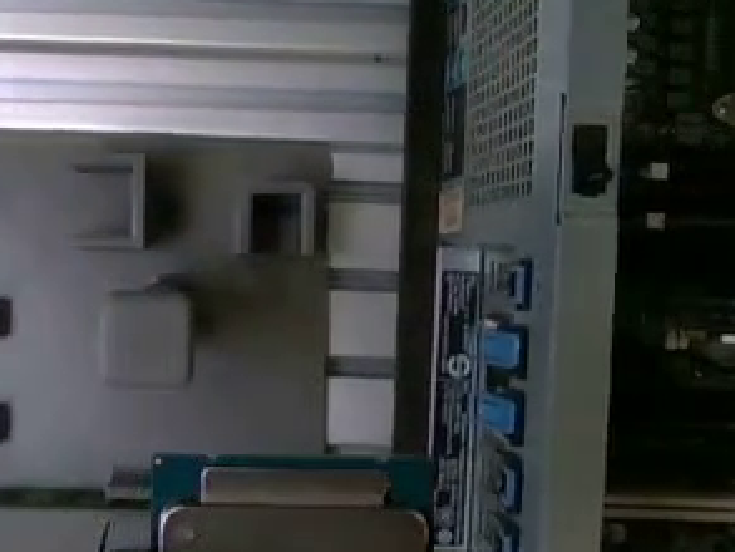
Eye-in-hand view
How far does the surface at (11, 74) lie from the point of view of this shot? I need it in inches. 17in
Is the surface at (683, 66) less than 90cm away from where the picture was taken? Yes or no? yes
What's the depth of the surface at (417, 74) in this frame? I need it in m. 0.43m
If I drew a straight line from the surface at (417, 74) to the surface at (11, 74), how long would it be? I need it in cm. 18cm
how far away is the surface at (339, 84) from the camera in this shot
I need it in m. 0.45m
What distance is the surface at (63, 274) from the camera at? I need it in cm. 42cm
